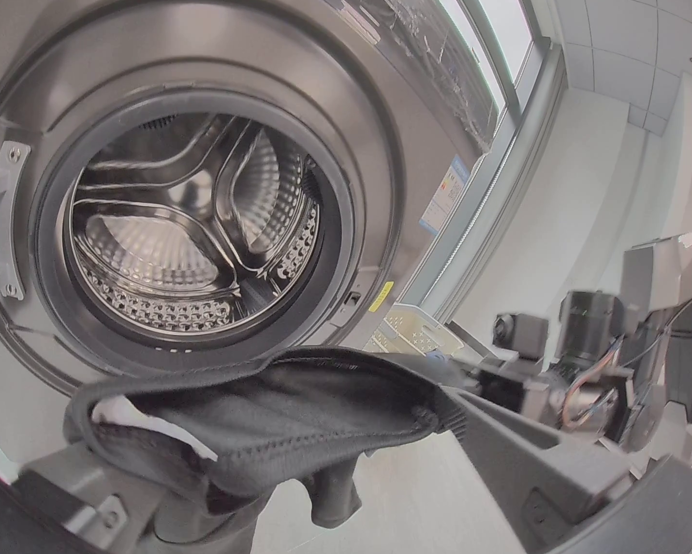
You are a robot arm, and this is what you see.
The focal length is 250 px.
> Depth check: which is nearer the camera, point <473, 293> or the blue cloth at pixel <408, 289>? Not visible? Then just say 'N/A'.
N/A
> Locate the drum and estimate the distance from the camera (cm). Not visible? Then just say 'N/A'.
<185, 234>, 43.3 cm
